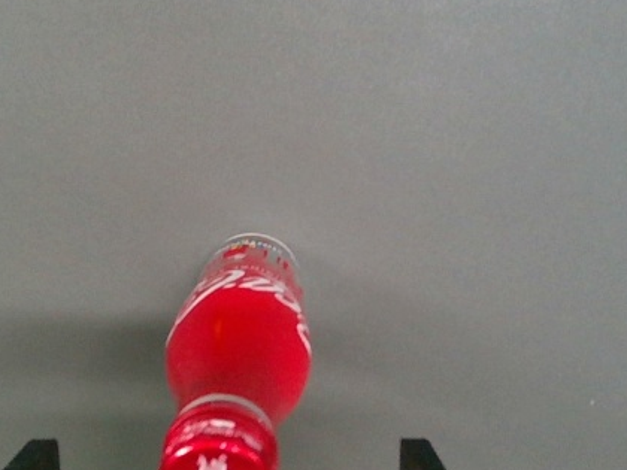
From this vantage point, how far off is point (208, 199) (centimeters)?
29.7 cm.
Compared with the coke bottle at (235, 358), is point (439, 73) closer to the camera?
Nope.
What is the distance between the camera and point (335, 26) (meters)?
0.287 m.
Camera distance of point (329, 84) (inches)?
11.5 in.
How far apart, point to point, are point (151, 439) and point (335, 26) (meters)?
0.245 m.
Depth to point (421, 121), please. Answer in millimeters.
300 mm.
